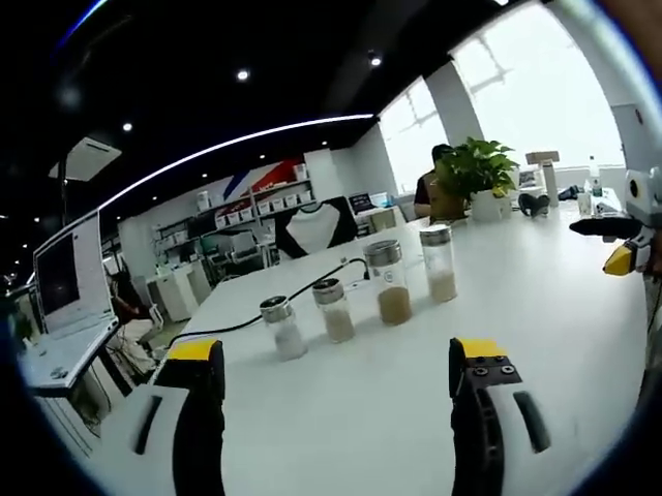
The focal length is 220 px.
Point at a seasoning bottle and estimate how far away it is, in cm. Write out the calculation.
Location: (383, 253)
Endpoints: (373, 286), (404, 279)
Span in the image = √((404 − 373)² + (286 − 279)²) = 32 px
True span ≈ 4.7 cm
Depth = focal length × true span / span in the image = 220 × 4.7 / 32 = 32.3 cm
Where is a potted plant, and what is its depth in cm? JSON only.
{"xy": [472, 169], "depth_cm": 74.1}
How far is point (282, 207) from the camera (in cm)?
490.2
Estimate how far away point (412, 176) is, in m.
3.695
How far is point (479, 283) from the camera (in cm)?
34.2
